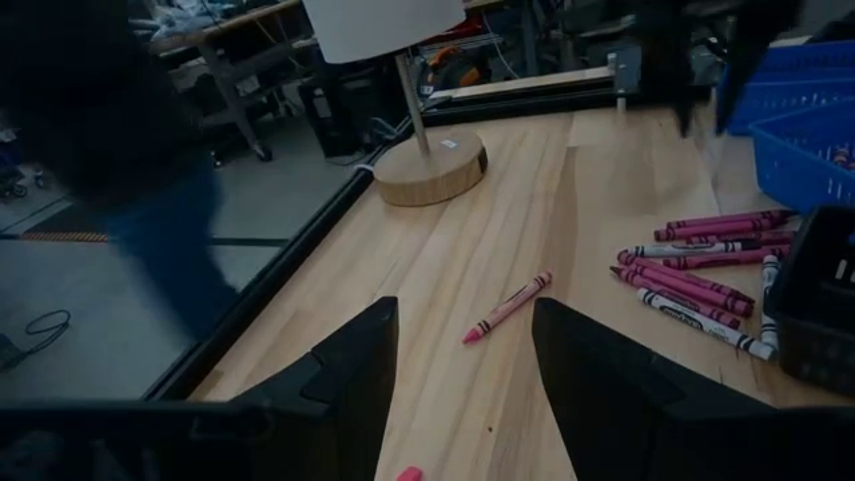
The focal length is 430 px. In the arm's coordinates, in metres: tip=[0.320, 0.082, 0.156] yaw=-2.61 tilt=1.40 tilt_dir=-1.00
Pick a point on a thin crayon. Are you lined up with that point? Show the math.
Thin crayon: pixel (509, 306)
Spot straight below the gripper: below the picture
Error right in the picture ~ 0.015 m
Error up in the picture ~ 0.174 m
Picture right, in the arm's axes = (cos(yaw), sin(yaw)) = (cos(-2.61), sin(-2.61)) = (-0.862, -0.507)
Picture up, in the arm's axes = (-sin(yaw), cos(yaw)) = (0.507, -0.862)
Move = error right * picture right + error up * picture up = 0.015 * (-0.862, -0.507) + 0.174 * (0.507, -0.862) = (0.075, -0.158) m
Target = tip + move = (0.320, 0.082) + (0.075, -0.158) = (0.395, -0.076) m
Length of the move = sqrt(0.075**2 + (-0.158)**2) = 0.175 m
Lined up (within 0.02 m)? 0.175 >= 0.02, so no
